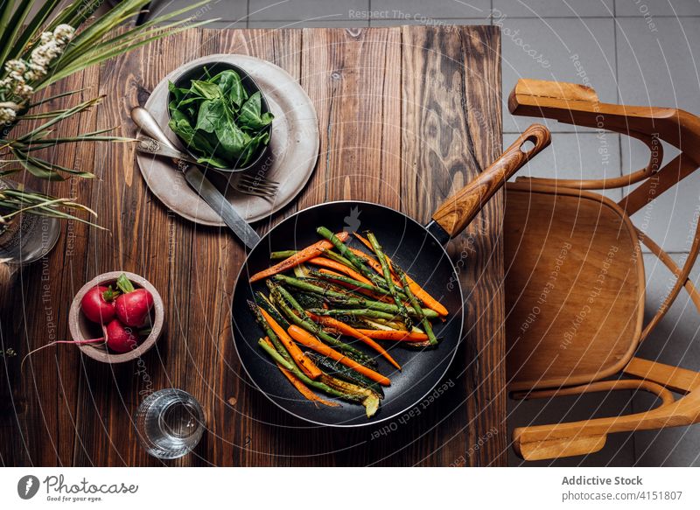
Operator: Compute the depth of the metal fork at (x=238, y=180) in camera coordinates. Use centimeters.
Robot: 99.4
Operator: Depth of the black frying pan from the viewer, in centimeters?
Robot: 100.0
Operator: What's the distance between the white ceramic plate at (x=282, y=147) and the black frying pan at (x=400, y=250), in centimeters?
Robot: 19.3
